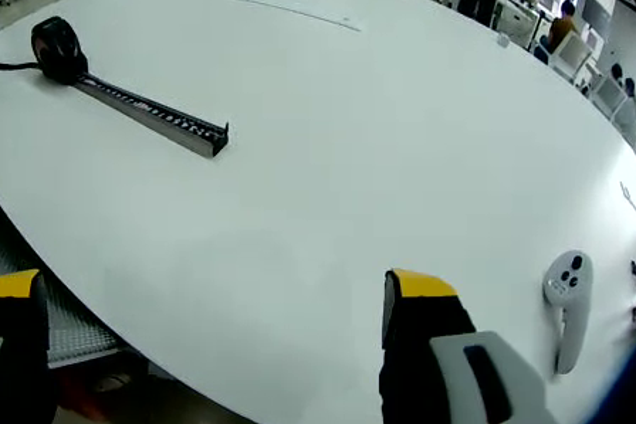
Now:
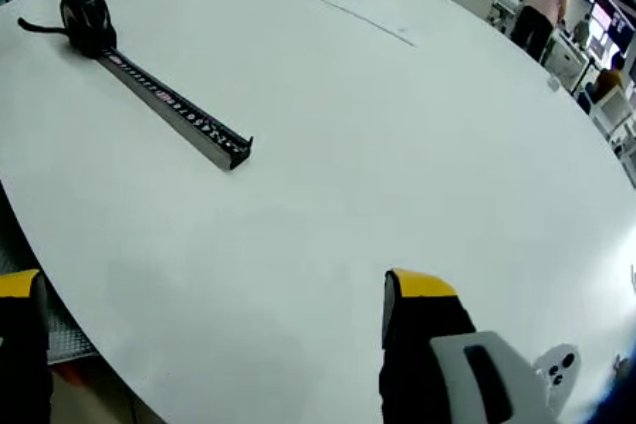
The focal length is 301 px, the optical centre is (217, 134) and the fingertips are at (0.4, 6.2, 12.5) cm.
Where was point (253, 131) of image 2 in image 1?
[226, 119]
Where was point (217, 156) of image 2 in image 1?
[199, 146]
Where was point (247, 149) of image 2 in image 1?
[225, 135]
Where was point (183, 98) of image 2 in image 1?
[159, 104]
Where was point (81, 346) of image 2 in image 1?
[98, 344]
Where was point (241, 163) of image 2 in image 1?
[222, 149]
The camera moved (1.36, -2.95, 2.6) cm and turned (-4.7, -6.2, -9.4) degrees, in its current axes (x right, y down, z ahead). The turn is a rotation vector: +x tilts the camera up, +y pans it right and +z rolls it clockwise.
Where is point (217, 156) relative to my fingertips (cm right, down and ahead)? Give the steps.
Match in image 1: (199, 146)
Lens distortion: small
With the camera's turn undone = (199, 146) rotated by (4.7, 6.2, 9.4) degrees = (232, 121)
Shift in y = 121 − 156 = -35 px
Pixels from centre = 121 − 134 = -13 px
Depth = (focal length × move down − pixels from centre × move ahead) ÷ shift = (301 × (-2.95) − (-13) × 2.6) ÷ (-35) = (-887.95 − (-33.8)) ÷ (-35) = -854.15 ÷ (-35) = 24.4 cm
Right of the camera = (x − centre x) × depth ÷ focal length = (217 − 217) × 24.4 ÷ 301 = 0.0 cm
Down from the camera = (y − centre y) × depth ÷ focal length = (156 − 134) × 24.4 ÷ 301 = 1.8 cm
From the fingertips = (right, down, depth) − fingertips = (0.0, 1.8, 24.4) − (0.4, 6.2, 12.5) = (-0.4, -4.4, 11.9) cm
Between the fingers? no
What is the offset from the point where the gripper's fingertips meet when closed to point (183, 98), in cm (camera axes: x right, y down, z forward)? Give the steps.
Match in image 1: (159, 104)
Lens distortion: small
With the camera's turn undone = (159, 104) rotated by (4.7, 6.2, 9.4) degrees = (199, 73)
Shift in y = 73 − 98 = -25 px
Pixels from centre = 73 − 134 = -61 px
Depth = (focal length × move down − pixels from centre × move ahead) ÷ shift = (301 × (-2.95) − (-61) × 2.6) ÷ (-25) = (-887.95 − (-158.6)) ÷ (-25) = -729.35 ÷ (-25) = 29.2 cm
Right of the camera = (x − centre x) × depth ÷ focal length = (183 − 217) × 29.2 ÷ 301 = -3.3 cm
Down from the camera = (y − centre y) × depth ÷ focal length = (98 − 134) × 29.2 ÷ 301 = -3.5 cm
From the fingertips = (right, down, depth) − fingertips = (-3.3, -3.5, 29.2) − (0.4, 6.2, 12.5) = (-3.7, -9.7, 16.7) cm
Between the fingers? no
